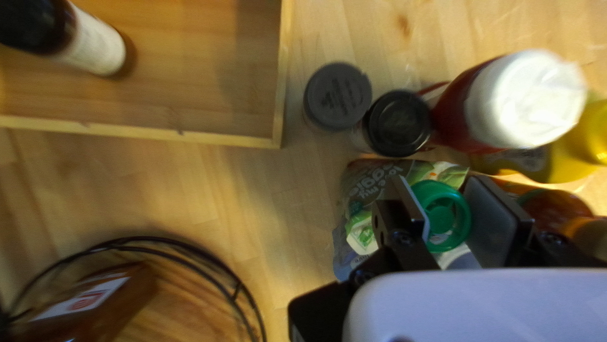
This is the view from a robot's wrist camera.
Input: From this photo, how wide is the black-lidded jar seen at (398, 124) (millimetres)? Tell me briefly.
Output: Maybe 44 millimetres.
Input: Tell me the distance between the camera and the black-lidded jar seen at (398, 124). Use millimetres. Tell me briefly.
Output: 219 millimetres, roughly.
